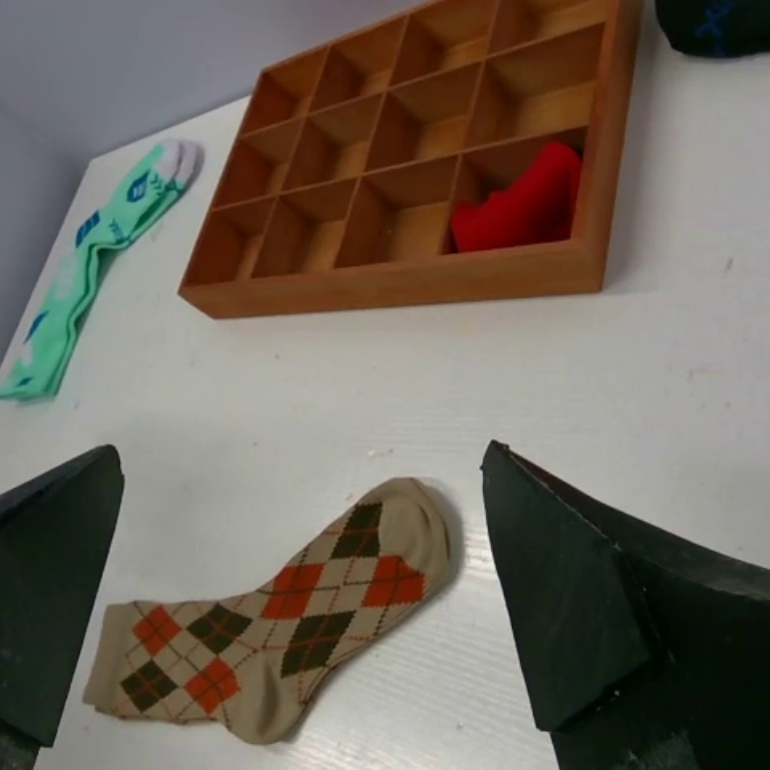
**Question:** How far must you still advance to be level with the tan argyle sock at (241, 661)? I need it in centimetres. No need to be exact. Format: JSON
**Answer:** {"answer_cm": 4}

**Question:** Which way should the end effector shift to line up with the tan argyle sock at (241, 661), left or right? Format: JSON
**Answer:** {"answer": "left"}

